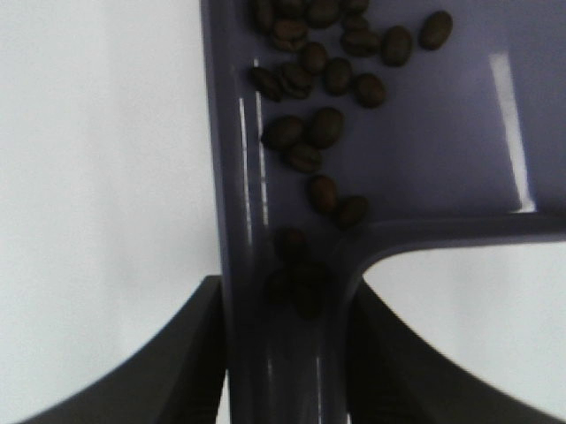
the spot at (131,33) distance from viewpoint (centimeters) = 18
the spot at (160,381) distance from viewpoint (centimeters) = 7
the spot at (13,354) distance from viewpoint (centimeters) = 19
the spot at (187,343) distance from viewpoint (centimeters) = 8
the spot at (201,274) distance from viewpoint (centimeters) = 19
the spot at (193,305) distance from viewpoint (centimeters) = 10
